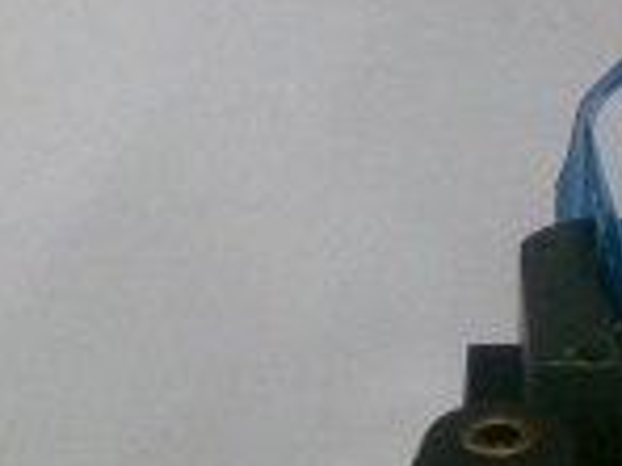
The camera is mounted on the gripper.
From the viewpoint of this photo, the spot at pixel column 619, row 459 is 3 in away.
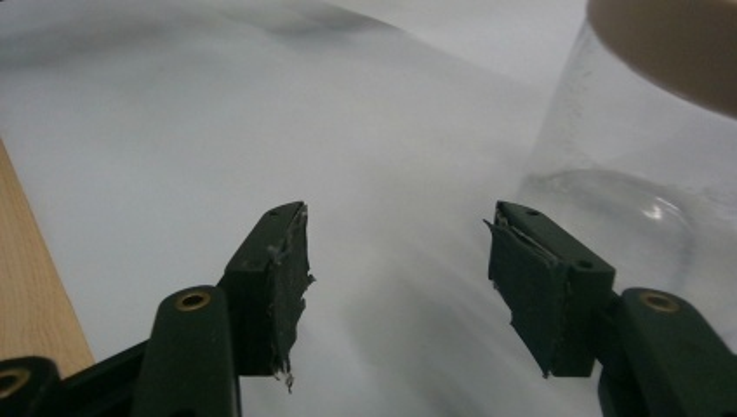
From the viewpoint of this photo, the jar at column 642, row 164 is 7 in away.
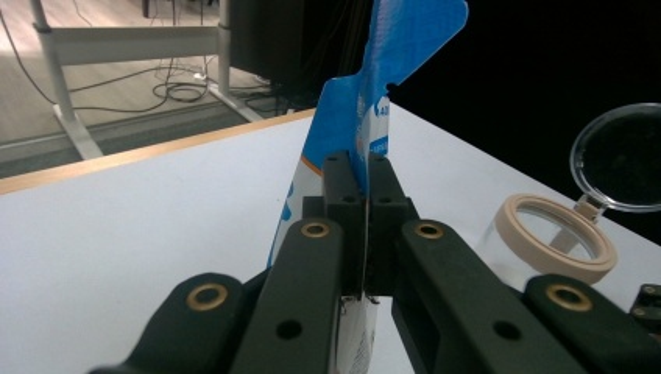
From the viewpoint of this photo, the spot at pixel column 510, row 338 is 2 in away.
